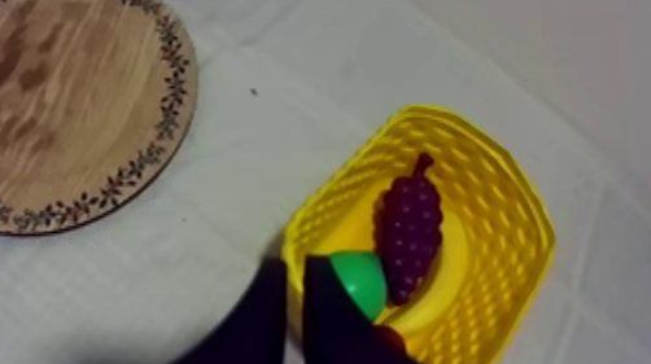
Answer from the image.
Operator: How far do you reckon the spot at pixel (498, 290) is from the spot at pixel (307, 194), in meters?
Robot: around 0.182 m
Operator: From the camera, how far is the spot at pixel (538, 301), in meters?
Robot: around 0.452 m
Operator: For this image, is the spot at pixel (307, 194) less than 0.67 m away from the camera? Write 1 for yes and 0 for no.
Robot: 1
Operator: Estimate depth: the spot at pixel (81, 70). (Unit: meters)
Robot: around 0.427 m
